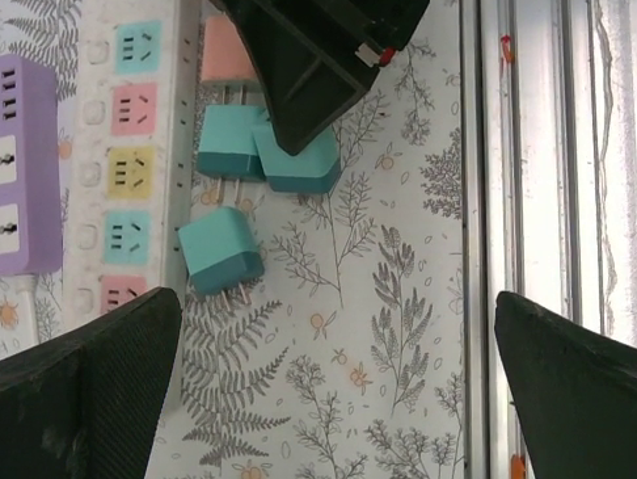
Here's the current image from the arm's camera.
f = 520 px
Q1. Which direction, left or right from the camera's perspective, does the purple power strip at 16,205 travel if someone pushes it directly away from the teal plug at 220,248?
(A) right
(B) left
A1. (B)

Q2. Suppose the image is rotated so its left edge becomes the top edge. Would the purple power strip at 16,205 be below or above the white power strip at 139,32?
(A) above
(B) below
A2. (A)

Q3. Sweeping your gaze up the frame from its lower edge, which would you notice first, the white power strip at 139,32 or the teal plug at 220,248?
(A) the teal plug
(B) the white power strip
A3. (A)

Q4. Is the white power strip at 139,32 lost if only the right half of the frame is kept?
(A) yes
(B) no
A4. (A)

